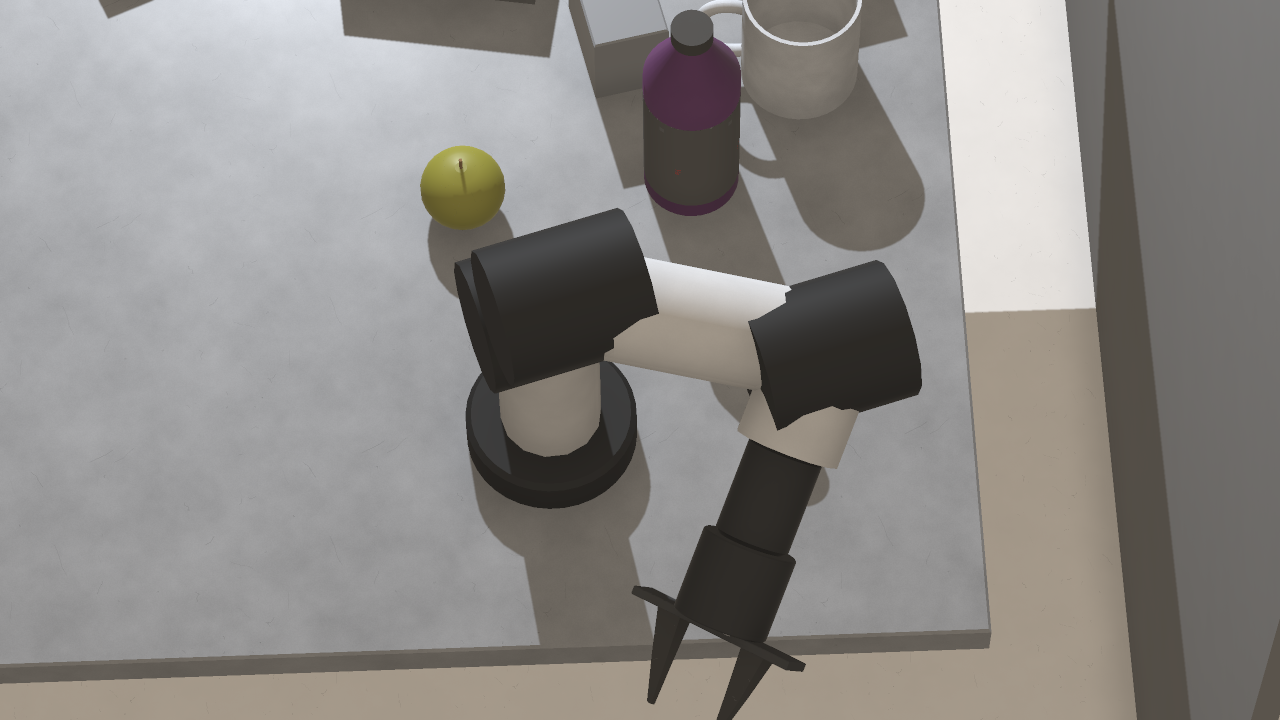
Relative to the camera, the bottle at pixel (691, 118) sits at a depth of 3.03 m.
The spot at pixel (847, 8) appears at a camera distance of 3.17 m.
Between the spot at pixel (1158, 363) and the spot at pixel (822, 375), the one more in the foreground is the spot at pixel (822, 375).
